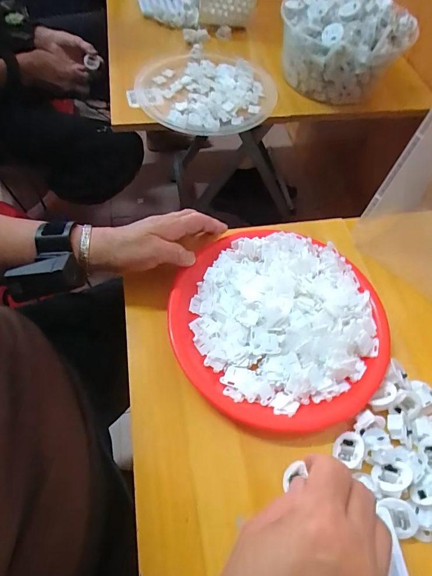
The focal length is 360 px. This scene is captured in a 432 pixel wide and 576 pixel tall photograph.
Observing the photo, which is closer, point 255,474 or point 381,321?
point 255,474

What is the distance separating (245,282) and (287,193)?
88.1 cm

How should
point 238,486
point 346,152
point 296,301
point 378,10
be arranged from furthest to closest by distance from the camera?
point 346,152
point 378,10
point 296,301
point 238,486

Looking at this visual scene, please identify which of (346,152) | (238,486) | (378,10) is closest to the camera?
(238,486)

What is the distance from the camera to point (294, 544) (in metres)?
0.174

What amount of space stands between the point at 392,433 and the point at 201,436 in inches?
7.11

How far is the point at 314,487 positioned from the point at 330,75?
0.642 m

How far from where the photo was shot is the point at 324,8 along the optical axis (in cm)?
62.4

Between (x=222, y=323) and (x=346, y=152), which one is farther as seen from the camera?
(x=346, y=152)

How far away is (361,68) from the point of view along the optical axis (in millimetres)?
584

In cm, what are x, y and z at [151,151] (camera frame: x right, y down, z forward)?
(-22.4, -47.0, 123.4)

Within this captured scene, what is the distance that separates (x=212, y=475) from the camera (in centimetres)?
33.4

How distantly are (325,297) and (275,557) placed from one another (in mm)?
256

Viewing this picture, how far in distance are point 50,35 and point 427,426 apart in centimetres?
97.1

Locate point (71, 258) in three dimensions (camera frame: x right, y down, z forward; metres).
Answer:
(-0.133, -0.027, 0.332)

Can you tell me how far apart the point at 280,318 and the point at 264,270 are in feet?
0.234

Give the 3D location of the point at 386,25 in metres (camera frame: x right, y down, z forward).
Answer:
(0.275, -0.422, 0.576)

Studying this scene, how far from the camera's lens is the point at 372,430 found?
0.333 metres

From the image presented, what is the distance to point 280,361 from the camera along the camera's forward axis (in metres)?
0.363

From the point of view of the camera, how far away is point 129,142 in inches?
29.39

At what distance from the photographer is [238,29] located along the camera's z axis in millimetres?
741

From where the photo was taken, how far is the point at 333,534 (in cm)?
17.6

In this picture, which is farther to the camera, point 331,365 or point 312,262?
point 312,262
